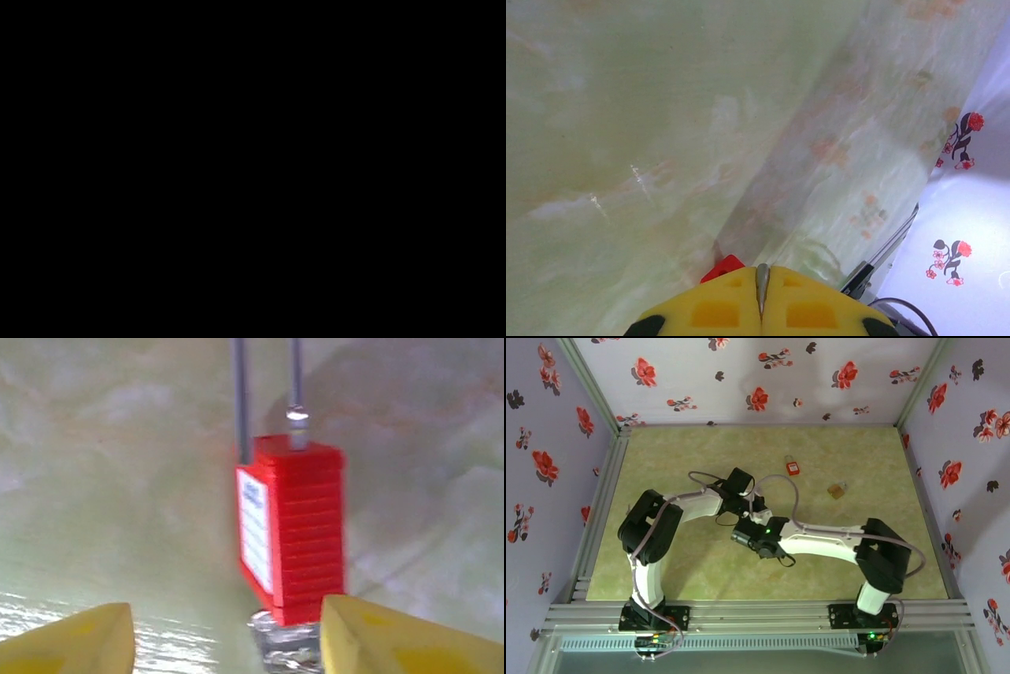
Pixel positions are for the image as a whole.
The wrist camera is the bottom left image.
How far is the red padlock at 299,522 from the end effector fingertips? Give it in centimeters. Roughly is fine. The fingertips are 4 cm from the red padlock at 299,522.
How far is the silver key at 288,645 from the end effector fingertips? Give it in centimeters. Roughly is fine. The fingertips are 7 cm from the silver key at 288,645.
